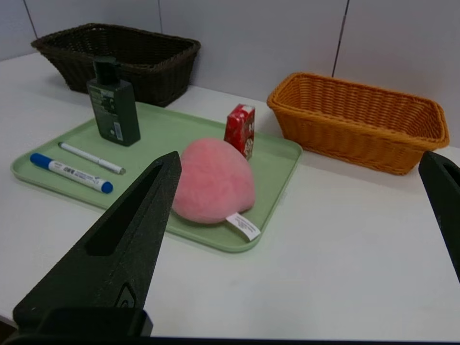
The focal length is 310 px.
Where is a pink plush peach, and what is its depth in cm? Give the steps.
Pixel: (215, 190)
Endpoints: (210, 223), (224, 141)
Span in pixels = sqrt((224 - 210)^2 + (223 - 141)^2) = 83 px
True span ≈ 10.3 cm
Distance from the camera = focal length * true span / span in pixels = 310 * 10.3 / 83 = 38.5 cm
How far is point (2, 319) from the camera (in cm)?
29.0
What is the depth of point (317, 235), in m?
0.400
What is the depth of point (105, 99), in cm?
47.0
